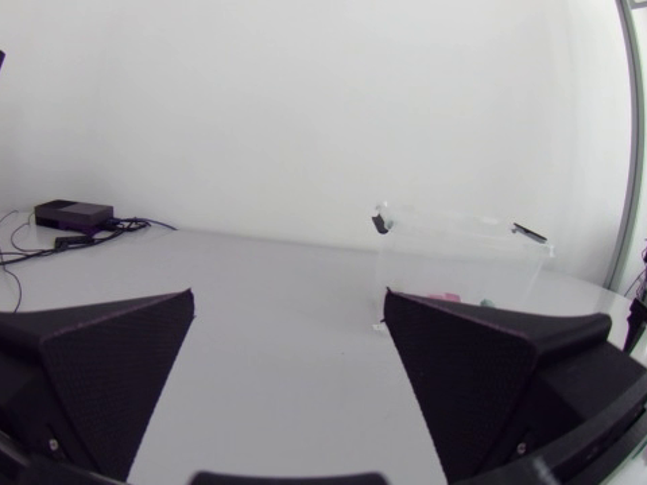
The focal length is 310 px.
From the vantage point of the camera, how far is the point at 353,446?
0.812ft

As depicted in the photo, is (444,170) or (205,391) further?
(444,170)

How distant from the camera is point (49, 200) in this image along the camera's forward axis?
0.71 metres

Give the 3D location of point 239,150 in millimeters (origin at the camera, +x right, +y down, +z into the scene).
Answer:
(-213, -236, 734)

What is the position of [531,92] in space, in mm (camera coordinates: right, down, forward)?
(691, -457, 729)

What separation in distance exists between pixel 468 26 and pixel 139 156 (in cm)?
103.1

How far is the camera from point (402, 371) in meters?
0.37

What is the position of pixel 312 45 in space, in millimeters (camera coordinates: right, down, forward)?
(-17, -499, 660)

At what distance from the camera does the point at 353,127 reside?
2.420 ft

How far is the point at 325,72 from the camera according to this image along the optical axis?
68.6 centimetres

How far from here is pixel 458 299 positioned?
414 millimetres

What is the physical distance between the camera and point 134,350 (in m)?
0.06

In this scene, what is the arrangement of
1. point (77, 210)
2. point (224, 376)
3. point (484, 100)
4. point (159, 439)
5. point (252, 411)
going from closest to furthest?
1. point (159, 439)
2. point (252, 411)
3. point (224, 376)
4. point (77, 210)
5. point (484, 100)

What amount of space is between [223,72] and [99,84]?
0.40 meters

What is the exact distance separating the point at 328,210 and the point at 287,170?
0.15m

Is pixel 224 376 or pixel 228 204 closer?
pixel 224 376

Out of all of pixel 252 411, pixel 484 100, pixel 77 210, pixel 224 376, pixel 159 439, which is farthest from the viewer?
pixel 484 100

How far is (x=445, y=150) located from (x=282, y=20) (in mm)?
558

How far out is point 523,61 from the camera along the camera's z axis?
0.69 metres

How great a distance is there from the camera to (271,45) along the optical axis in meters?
0.65

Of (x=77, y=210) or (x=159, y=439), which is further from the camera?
(x=77, y=210)

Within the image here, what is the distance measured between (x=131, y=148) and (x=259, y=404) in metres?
0.76

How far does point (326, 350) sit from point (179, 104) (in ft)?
2.28
